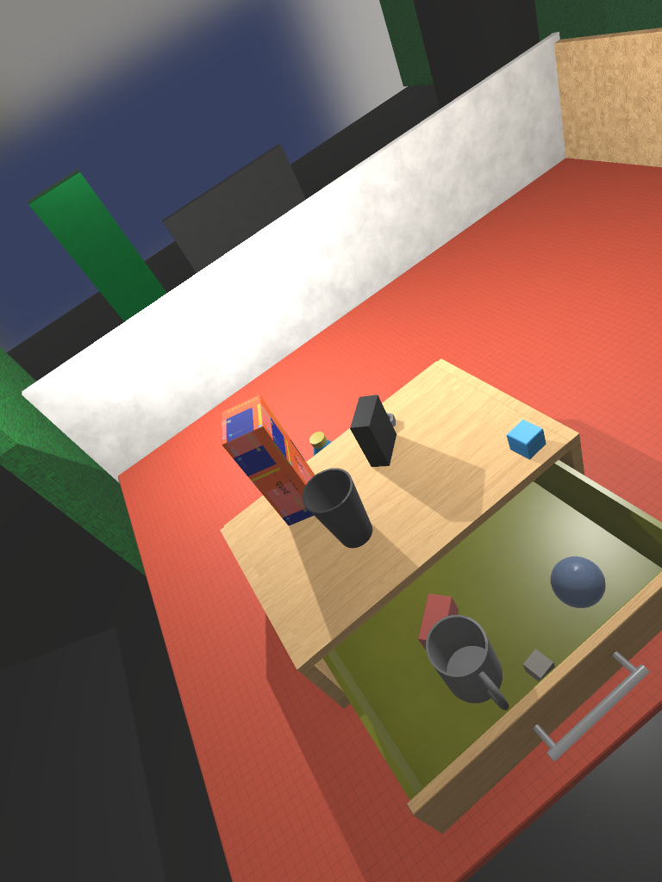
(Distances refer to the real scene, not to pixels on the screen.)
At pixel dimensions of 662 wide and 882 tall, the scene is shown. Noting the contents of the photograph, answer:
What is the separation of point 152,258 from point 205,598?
4.298 m

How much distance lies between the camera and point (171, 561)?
1.119 m

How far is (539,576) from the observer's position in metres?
0.760

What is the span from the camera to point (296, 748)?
29.83 inches

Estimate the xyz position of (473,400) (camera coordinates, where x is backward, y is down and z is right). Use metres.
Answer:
(-0.852, -0.066, 0.231)

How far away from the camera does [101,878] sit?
1.343m

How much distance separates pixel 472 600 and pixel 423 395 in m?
0.343

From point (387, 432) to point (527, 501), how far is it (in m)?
0.254

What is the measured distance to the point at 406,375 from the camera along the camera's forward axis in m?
1.213

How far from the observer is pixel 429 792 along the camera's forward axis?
0.539 m

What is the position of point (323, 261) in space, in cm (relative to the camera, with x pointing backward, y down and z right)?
(-139.1, -47.5, -1.9)

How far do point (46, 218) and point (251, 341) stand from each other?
2.679 m

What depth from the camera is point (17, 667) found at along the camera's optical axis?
1960mm

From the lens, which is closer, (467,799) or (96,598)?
(467,799)

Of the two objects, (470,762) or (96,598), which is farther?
(96,598)

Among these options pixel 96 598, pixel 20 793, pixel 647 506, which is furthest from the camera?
pixel 96 598

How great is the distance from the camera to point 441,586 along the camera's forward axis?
31.89 inches
